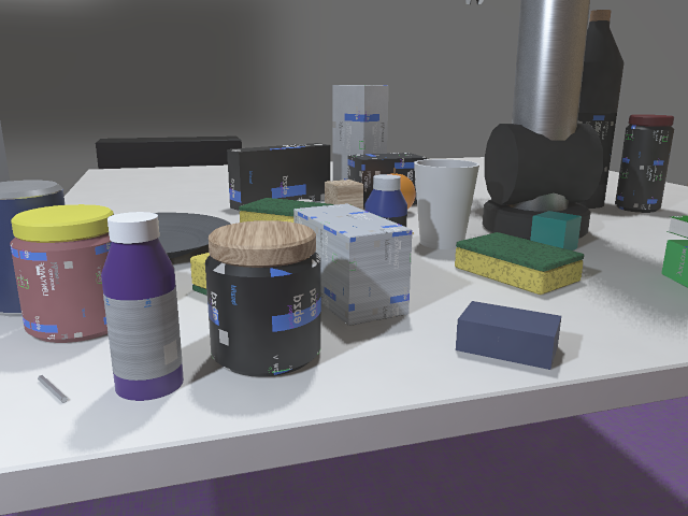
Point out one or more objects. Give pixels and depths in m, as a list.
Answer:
- sponge (519, 262): 0.580 m
- cup (444, 200): 0.700 m
- jar (263, 297): 0.385 m

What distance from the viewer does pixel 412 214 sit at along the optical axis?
3.004ft

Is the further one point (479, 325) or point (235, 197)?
point (235, 197)

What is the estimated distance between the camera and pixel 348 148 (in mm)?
1045

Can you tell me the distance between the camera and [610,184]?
1.203m

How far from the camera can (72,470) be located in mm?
320

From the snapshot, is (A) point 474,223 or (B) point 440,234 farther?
(A) point 474,223

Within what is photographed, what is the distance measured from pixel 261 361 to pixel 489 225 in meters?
0.496

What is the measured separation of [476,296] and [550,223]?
0.652 feet

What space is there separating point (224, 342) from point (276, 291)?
0.183 feet

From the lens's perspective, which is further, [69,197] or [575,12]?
[69,197]

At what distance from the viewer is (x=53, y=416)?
359mm

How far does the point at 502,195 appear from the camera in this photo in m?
0.787

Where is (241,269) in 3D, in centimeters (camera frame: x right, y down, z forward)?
(-6.8, 0.8, 38.4)

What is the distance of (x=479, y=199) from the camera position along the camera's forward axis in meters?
1.038

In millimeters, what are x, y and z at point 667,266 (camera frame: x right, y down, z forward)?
(349, 9, 625)

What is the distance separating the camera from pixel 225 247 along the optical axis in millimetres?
384

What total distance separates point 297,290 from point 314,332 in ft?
0.135
